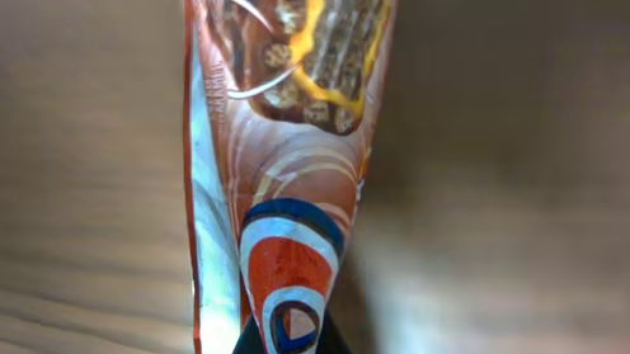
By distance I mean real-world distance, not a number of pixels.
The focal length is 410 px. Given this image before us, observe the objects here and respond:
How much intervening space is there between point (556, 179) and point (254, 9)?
9.7 cm

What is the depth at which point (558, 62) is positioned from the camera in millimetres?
117

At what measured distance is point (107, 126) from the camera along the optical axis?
135mm

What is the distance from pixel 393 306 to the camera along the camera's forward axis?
12.7 centimetres

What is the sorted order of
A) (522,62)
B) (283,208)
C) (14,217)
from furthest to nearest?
(14,217) > (522,62) > (283,208)

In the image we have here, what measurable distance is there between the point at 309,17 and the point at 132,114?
0.090 m

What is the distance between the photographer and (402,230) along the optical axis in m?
0.125

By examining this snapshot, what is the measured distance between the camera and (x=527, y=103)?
0.119 m

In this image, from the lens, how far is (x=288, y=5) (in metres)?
0.066

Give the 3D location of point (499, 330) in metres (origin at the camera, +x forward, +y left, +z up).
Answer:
(0.124, -0.054, -0.045)

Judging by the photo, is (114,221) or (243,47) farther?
(114,221)

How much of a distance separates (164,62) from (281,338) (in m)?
0.100

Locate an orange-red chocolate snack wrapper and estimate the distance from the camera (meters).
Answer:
(278, 150), 0.067 meters

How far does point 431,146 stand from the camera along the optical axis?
122mm

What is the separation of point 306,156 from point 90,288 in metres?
0.116

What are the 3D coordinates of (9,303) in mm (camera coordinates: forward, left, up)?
(145, 116, -48)

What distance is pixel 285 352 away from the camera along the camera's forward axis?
6.7 centimetres

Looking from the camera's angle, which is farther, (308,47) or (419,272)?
(419,272)
